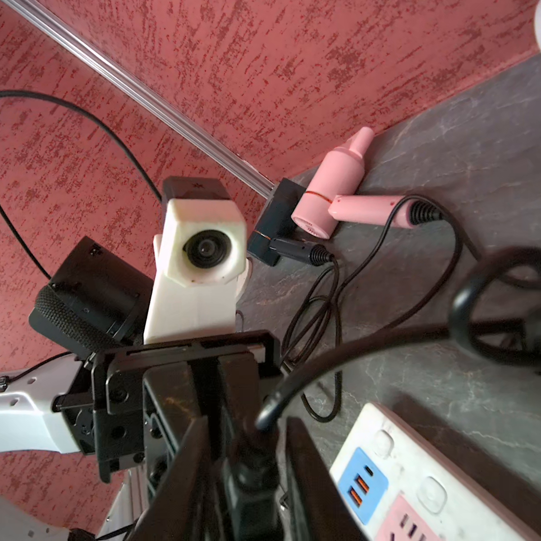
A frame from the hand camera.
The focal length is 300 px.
Q1. How far ahead of the fingertips, in the direction they point, is the power strip?
A1. About 5.0 centimeters.

Q2. How far ahead of the fingertips, in the direction they point, is the pink blow dryer?
A2. About 36.4 centimeters.

Q3. Which direction and how far sideways to align the fingertips with the pink blow dryer?
A3. 11.0 centimeters to the right.

Q4. How far above or below the gripper's pointing line does the power strip sit in the in-hand camera?
A4. 12.3 centimeters down.

Q5. What lateral offset do the fingertips have to make up to be aligned with the power strip?
A5. 10.4 centimeters to the right.

